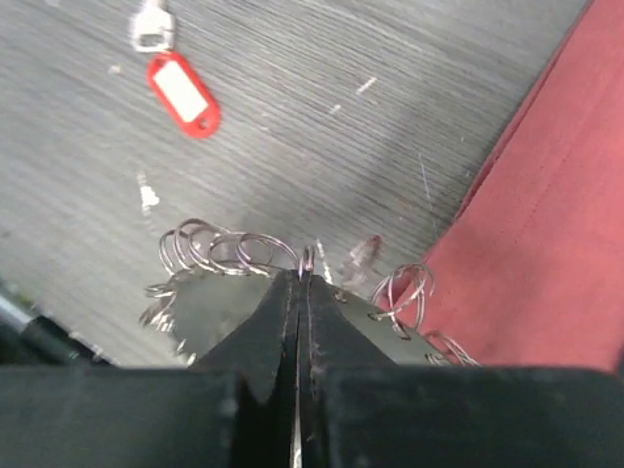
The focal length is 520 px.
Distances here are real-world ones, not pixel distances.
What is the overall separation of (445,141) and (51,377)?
20.9 cm

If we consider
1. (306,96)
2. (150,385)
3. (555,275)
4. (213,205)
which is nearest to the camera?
(150,385)

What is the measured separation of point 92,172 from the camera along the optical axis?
28.2 cm

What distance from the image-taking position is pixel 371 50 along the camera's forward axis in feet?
0.745

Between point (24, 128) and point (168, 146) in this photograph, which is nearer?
point (168, 146)

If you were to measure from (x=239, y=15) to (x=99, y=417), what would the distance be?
0.241 m

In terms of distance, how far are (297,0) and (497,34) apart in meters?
0.090

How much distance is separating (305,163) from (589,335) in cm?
13.8

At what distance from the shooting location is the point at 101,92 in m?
0.273

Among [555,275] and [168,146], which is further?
[168,146]

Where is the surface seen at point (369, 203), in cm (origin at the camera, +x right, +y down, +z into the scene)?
(2.6, -1.4, 23.7)

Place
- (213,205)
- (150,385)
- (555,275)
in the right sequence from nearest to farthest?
(150,385) → (555,275) → (213,205)

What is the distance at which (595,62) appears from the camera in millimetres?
197

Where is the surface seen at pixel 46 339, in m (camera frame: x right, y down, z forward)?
(-0.158, 0.063, 0.305)

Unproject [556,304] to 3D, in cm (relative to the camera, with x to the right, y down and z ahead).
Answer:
(9.3, 2.7, 19.7)

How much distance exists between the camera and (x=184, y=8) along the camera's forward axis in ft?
0.825

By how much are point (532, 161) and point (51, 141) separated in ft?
0.821

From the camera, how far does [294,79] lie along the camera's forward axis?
0.239 m

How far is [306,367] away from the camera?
82mm

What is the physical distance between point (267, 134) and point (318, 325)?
0.531 feet

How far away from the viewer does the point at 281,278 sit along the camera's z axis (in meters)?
0.138

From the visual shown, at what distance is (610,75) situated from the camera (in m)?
0.196

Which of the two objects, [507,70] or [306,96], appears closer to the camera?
[507,70]
